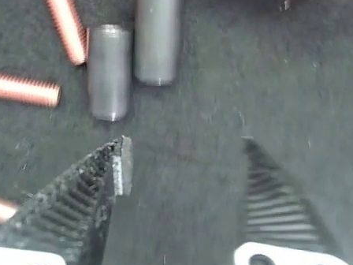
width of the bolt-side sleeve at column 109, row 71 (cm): 2
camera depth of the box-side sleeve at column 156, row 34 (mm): 141
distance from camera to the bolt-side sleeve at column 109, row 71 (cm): 14
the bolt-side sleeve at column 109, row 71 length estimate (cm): 4
